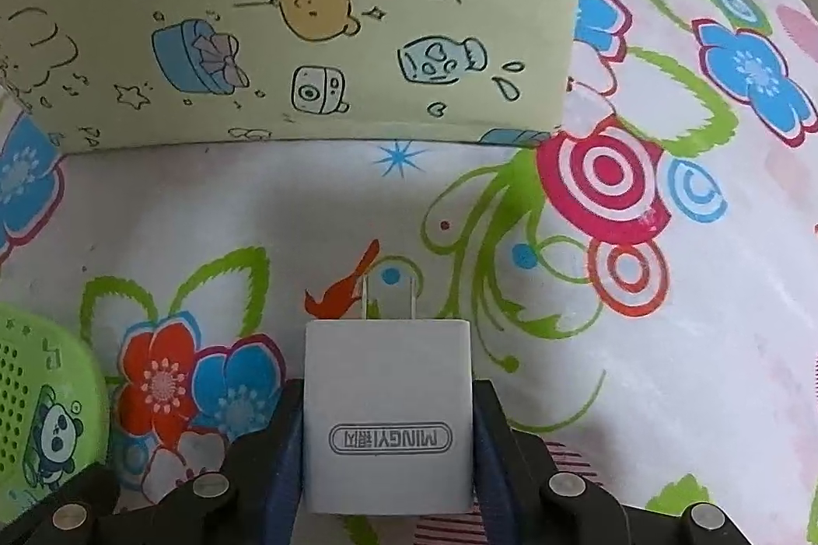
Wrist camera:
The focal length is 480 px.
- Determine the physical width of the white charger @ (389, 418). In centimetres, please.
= 3.8
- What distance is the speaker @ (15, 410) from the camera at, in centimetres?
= 11.6
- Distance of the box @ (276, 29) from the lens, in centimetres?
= 11.3
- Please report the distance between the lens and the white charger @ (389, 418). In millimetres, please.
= 104
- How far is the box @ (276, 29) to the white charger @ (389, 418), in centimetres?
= 10.2
